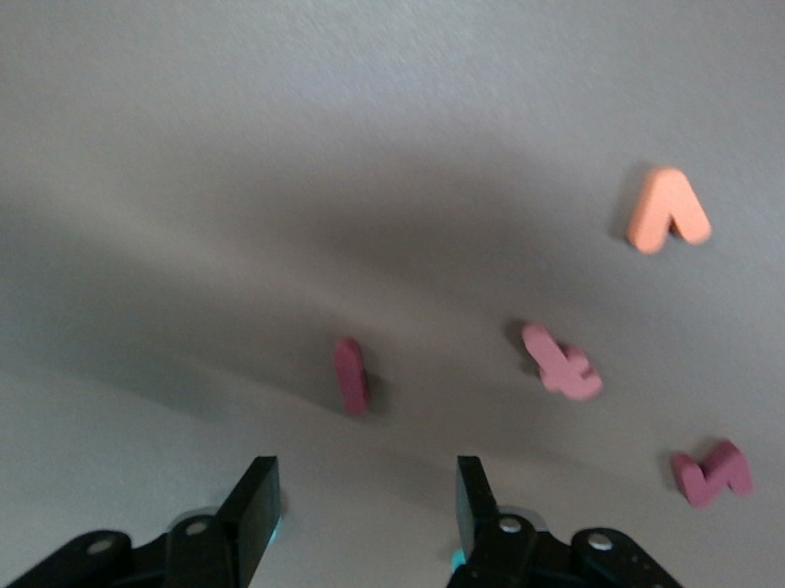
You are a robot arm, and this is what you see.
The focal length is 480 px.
Determine the left-right offset of the dark red angular letter from the fingertips. [centimetres]
=> 13.5 centimeters right
In the direction the gripper is pointing, how far off is the dark red angular letter? [centimetres]
=> 2.1 centimeters
